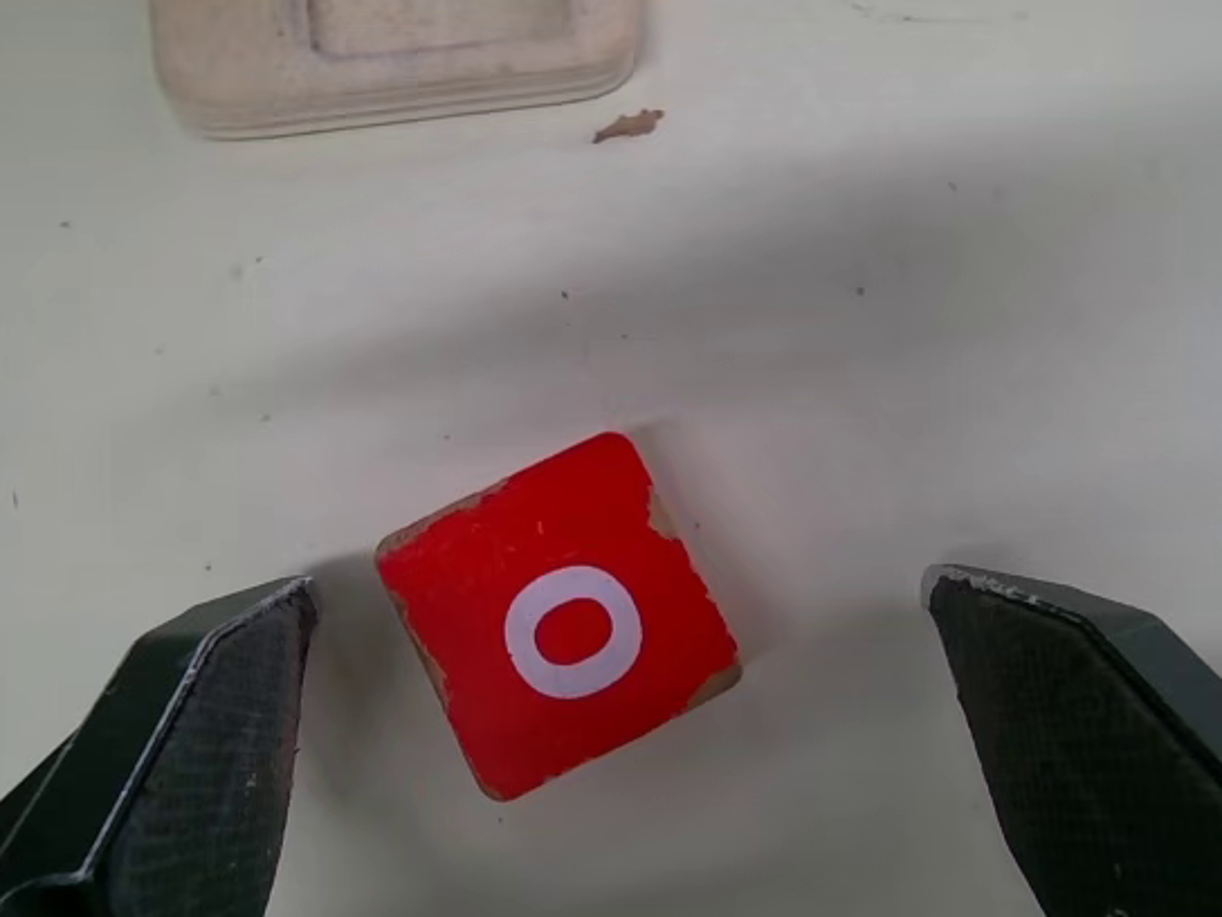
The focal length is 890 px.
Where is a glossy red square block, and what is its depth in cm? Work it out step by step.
Position in the image: (555, 616)
Opposite edges: (494, 487), (623, 744)
Size in the image = √((623 - 494)² + (744 - 487)²) = 288 px
True size ≈ 3.2 cm
Distance from the camera = focal length · true size / size in the image = 890 · 3.2 / 288 = 9.9 cm
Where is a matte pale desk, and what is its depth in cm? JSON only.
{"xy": [919, 273], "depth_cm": 11.6}
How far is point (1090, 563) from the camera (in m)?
0.11
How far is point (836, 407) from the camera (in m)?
0.11
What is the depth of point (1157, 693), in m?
0.07
